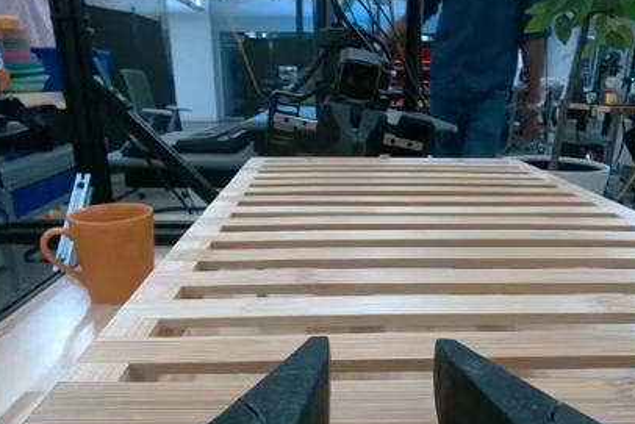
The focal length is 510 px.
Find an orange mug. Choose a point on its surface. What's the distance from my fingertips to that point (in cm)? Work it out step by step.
Where the fingertips would meet: at (388, 360), depth ~ 10.9 cm
Orange mug: at (108, 230), depth ~ 56.4 cm
Forward = object depth - fingertip depth = 56.4 - 10.9 = 45.5 cm
Right of the fingertips ~ -26.7 cm
Down from the fingertips ~ -6.6 cm
Distance = sqrt(forward**2 + right**2 + down**2) = sqrt(45.5**2 + (-26.7)**2 + (-6.6)**2) = 53.2 cm
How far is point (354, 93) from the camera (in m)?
0.562
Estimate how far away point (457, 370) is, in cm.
9.5
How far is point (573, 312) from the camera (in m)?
0.161
